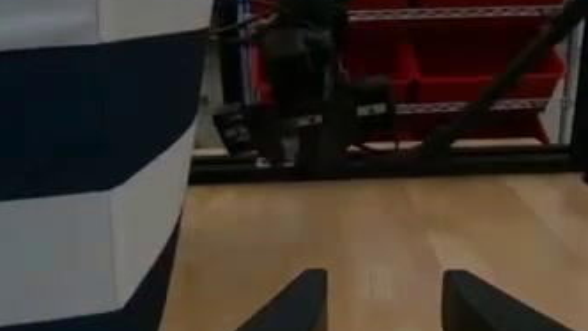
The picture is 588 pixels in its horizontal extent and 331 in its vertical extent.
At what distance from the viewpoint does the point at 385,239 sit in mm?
573

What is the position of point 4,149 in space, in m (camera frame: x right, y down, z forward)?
(-0.121, -0.006, 0.251)

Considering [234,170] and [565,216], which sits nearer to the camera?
[565,216]

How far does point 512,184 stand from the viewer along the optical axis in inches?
27.82

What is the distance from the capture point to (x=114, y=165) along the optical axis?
268 mm

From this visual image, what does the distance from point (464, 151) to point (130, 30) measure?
617mm

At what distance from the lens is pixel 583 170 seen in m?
0.736

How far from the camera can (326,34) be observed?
1.869ft

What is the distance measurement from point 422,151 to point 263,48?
28.9 centimetres

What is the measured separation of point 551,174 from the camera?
736 millimetres

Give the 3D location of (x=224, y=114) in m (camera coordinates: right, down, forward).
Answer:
(-0.070, -0.052, 0.596)

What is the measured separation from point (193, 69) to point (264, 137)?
20.3 cm

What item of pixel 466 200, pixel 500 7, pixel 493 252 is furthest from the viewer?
pixel 500 7

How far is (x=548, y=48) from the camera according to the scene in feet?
2.313

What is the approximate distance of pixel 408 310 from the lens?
439 millimetres

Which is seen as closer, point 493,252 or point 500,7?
point 493,252

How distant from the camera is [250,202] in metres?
0.700

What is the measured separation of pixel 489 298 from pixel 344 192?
2.067ft

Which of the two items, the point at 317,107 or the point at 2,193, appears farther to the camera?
the point at 317,107

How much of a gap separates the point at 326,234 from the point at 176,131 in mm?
274

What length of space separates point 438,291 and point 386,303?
0.157ft

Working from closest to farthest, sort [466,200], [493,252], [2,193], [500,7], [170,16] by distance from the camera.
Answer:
[2,193] → [170,16] → [493,252] → [466,200] → [500,7]

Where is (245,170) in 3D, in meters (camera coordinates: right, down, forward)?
(-0.063, 0.008, 0.773)
